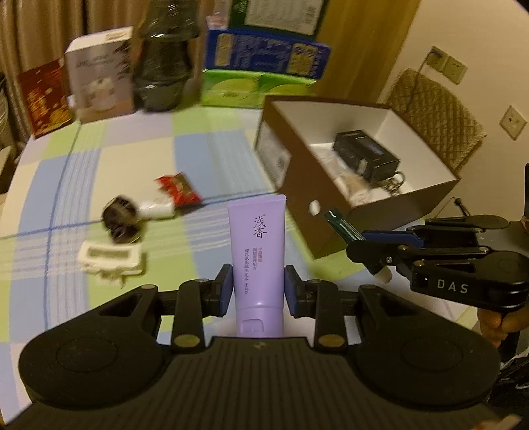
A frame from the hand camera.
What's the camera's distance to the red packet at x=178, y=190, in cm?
Around 33.2cm.
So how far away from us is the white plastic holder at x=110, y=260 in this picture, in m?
Around 0.248m.
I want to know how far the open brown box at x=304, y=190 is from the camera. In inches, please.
Around 12.9in.
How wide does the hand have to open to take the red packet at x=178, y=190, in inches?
Around 1.4in.
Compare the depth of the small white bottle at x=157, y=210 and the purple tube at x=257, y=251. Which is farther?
The small white bottle.
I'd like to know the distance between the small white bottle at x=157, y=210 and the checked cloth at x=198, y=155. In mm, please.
Around 147mm.
